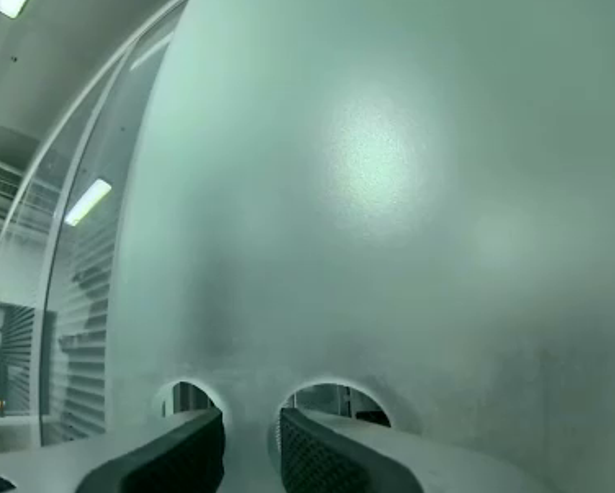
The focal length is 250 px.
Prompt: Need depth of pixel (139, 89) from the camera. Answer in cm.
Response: roughly 45.7 centimetres

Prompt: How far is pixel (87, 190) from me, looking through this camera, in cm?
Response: roughly 37.2 centimetres

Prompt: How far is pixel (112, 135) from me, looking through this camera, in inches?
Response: roughly 16.6 inches

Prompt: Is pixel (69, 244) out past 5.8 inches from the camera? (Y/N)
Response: Y

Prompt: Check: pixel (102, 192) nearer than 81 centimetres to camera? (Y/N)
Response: Y

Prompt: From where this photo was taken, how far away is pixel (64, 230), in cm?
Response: roughly 36.5 centimetres

